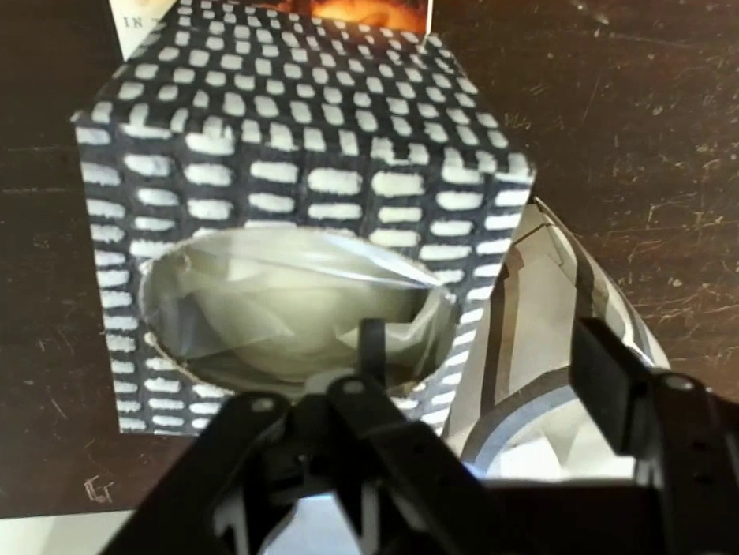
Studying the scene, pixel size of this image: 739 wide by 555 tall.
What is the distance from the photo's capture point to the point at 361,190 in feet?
0.470

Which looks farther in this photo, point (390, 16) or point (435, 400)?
point (390, 16)

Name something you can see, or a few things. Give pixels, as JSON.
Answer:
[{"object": "clear film", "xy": [374, 260]}]

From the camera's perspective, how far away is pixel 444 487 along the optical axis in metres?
0.086

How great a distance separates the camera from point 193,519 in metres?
0.086

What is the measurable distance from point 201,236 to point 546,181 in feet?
0.858

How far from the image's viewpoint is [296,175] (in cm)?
14.0

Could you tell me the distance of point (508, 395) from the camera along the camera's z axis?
0.279 m

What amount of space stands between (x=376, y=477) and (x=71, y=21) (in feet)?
0.940

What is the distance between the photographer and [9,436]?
446 mm

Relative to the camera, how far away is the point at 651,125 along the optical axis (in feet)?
1.106

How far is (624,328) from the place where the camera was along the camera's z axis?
0.877 feet

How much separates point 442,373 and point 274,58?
0.113 m

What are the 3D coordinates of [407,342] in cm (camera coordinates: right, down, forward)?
(1.1, 2.0, 17.5)

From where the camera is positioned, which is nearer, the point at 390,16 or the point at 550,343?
the point at 390,16

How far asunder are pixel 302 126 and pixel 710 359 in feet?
1.428

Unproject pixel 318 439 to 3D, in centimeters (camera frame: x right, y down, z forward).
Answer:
(-1.0, 3.2, 11.5)

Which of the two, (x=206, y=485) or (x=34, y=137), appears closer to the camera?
(x=206, y=485)
